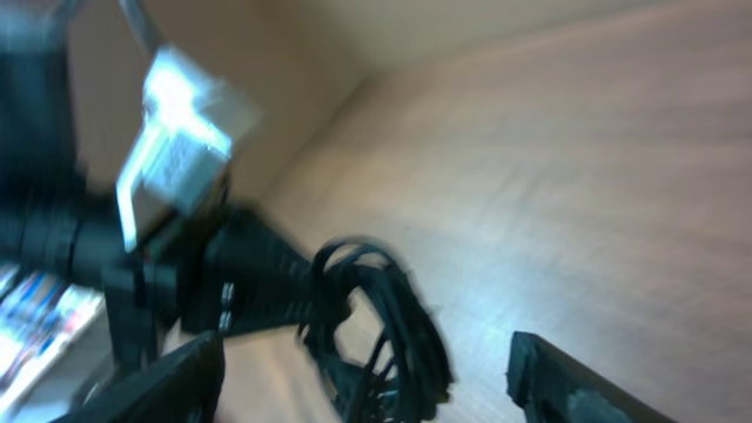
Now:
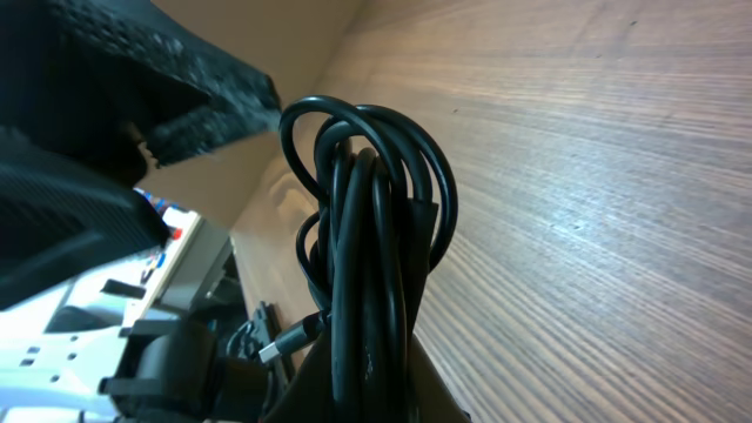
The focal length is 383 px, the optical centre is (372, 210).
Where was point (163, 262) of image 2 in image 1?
[45, 352]
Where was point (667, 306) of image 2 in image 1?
hidden
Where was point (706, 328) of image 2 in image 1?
hidden
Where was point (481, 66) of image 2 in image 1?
[425, 199]
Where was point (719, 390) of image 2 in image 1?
out of view
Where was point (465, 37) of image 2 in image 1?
[413, 173]
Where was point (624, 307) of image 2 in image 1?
hidden
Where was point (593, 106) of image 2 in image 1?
[508, 244]
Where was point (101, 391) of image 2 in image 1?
out of view
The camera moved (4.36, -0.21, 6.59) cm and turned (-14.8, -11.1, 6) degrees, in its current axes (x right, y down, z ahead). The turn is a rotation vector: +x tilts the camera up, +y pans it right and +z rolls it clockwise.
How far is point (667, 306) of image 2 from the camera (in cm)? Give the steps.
Match in image 1: hidden, so can't triangulate
Estimated depth ≈ 19.2 cm
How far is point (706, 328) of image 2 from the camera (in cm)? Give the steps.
Match in image 1: hidden, so can't triangulate
Estimated depth ≈ 17.8 cm
